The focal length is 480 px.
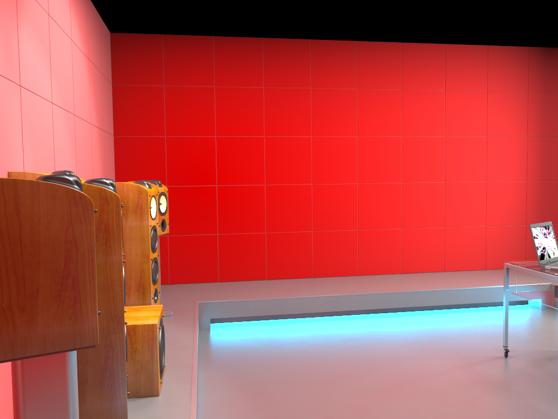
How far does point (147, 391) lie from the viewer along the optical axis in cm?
234

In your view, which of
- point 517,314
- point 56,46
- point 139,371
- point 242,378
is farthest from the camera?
point 517,314

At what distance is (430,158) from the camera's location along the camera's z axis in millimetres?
5299

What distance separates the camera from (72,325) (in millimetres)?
1138

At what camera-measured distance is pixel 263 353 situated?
3.62 metres

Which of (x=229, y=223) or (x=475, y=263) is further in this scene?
(x=475, y=263)

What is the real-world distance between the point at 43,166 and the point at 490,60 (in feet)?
15.6

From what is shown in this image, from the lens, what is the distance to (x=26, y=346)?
3.58 feet

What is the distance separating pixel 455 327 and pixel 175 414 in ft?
9.39

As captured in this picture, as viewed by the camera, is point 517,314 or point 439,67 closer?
point 517,314

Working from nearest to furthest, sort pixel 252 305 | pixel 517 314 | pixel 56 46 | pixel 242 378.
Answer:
1. pixel 56 46
2. pixel 242 378
3. pixel 252 305
4. pixel 517 314

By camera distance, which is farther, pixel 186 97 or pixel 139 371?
pixel 186 97

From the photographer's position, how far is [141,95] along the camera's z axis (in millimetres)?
4780

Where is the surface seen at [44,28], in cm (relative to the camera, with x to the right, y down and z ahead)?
(-130, -101, 269)

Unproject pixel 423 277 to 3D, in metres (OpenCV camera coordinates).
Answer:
(1.52, 0.72, 5.08)

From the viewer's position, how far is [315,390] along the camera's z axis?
9.74 feet

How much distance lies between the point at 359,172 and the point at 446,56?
1585mm

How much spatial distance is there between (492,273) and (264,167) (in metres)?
2.74

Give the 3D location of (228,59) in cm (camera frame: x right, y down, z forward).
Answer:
(-52, -151, 489)

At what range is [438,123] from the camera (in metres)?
5.29

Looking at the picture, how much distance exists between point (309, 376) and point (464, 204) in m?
3.12

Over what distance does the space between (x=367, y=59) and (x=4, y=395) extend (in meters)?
4.42

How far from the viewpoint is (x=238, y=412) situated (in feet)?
8.85
